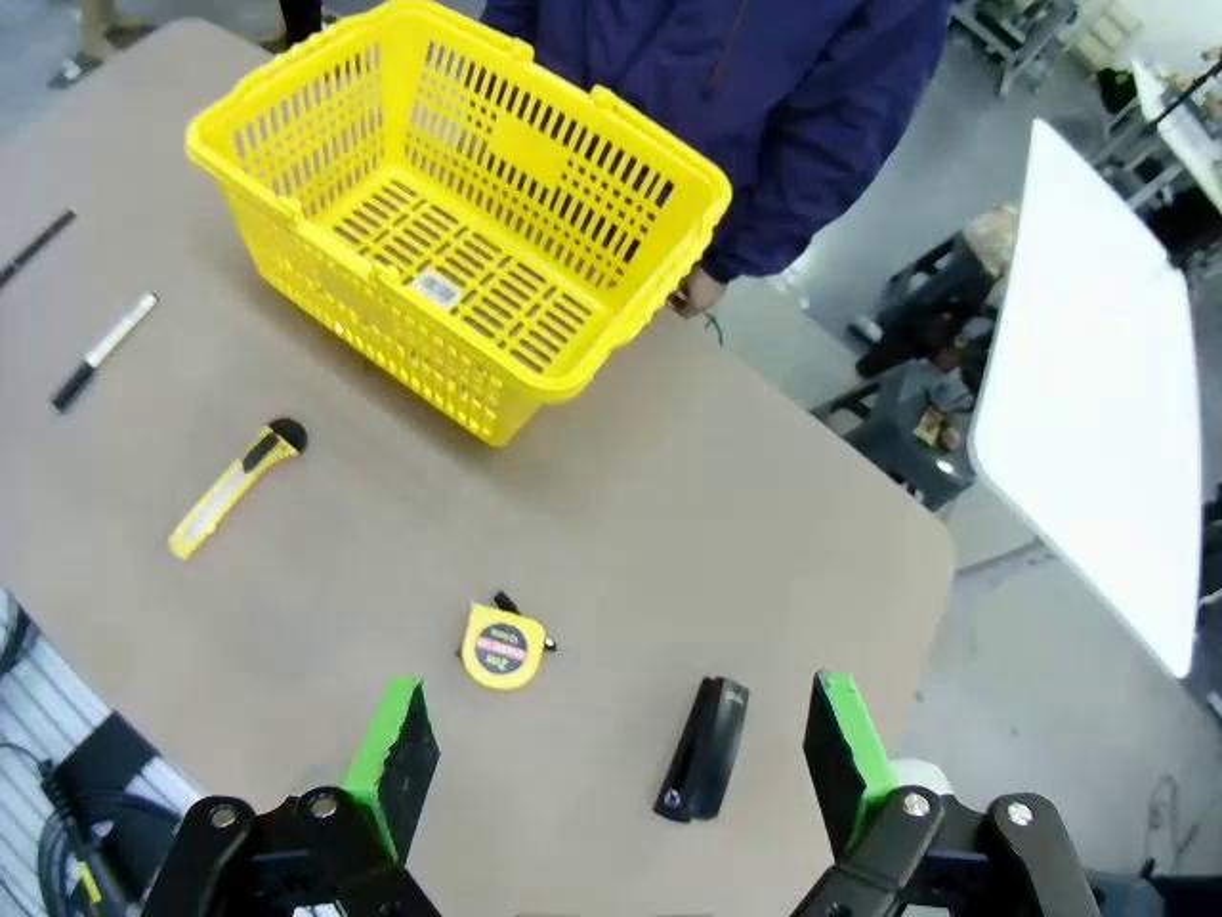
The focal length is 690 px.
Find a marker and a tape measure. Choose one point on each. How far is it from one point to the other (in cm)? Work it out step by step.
Marker: pixel (79, 381), depth: about 47.2 cm
Tape measure: pixel (503, 650), depth: about 49.8 cm
Difference in the image plane: about 43.4 cm
Depth difference = 49.8 - 47.2 = 2.6 cm
Total distance = sqrt(difference in the image plane^2 + depth difference^2) = sqrt(43.4^2 + 2.6^2) = 43.5 cm
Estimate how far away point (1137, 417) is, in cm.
95.6
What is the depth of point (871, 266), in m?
2.201
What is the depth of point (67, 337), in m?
0.484
